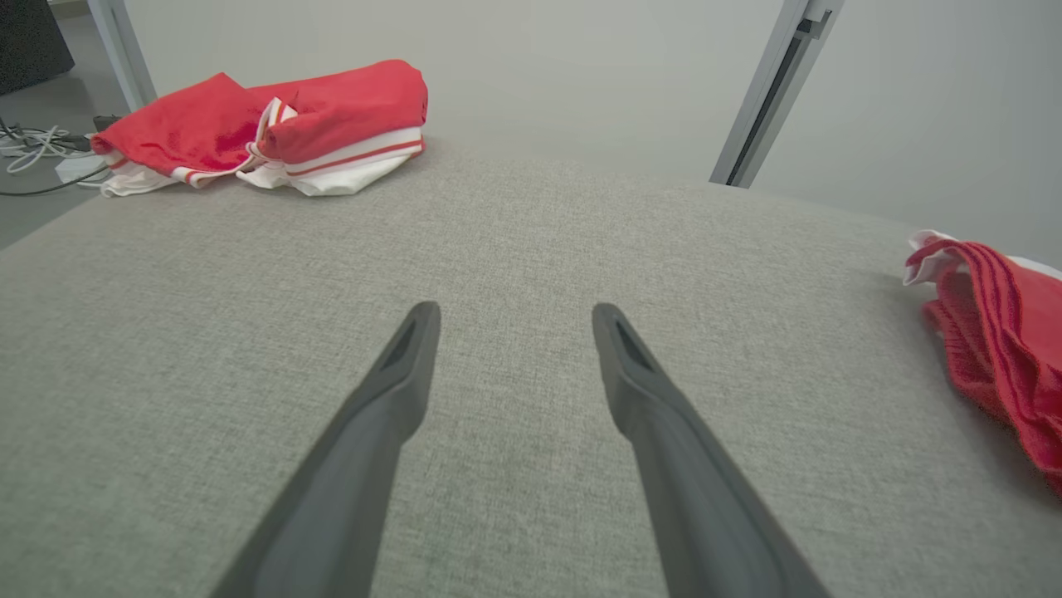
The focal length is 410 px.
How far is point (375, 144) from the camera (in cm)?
27.5
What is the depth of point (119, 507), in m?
0.121
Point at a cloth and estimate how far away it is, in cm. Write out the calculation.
Position in the image: (322, 131)
Edge pixels: (94, 149), (424, 122)
Apparent size = sqrt((424 - 94)^2 + (149 - 122)^2) = 331 px
Actual size: about 21.4 cm
Depth = focal length * actual size / apparent size = 410 * 21.4 / 331 = 26.5 cm
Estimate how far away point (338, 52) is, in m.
0.614
